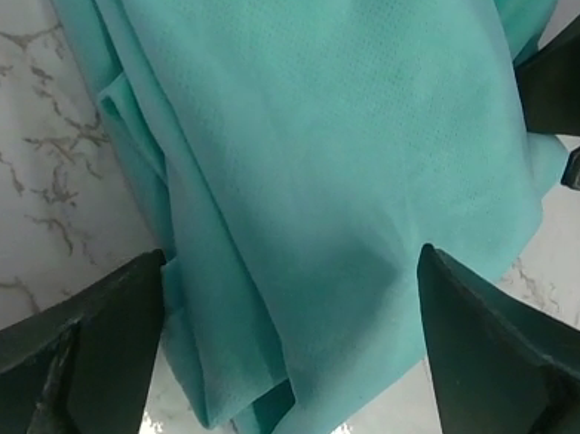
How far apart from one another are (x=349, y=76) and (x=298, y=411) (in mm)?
89

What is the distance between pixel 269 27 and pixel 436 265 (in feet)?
0.23

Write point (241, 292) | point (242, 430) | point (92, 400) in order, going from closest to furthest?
1. point (92, 400)
2. point (241, 292)
3. point (242, 430)

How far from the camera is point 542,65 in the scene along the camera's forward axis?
0.773ft

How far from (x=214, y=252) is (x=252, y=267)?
0.01 m

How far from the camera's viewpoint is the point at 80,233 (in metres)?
0.14

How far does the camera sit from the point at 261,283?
0.478ft

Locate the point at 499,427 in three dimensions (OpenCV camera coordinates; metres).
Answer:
(0.033, 0.033, 0.092)

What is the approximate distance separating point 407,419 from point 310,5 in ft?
0.55

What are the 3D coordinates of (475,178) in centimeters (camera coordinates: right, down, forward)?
(5.7, -1.2, 17.8)

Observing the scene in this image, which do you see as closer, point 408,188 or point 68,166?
point 68,166

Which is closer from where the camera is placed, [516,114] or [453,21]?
[453,21]

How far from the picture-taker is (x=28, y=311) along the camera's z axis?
0.440 ft

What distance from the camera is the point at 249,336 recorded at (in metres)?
0.15

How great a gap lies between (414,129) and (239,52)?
0.06 meters

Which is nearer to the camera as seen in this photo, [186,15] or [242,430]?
[186,15]

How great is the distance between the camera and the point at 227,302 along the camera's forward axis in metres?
0.15

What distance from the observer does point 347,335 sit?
15.1 centimetres

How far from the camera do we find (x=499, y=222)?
0.610 ft

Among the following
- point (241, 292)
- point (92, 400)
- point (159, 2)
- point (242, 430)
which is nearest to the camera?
point (92, 400)

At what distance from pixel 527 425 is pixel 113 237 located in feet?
0.34

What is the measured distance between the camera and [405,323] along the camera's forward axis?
16.2cm

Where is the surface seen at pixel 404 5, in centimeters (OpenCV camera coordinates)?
(3.0, -5.6, 15.2)
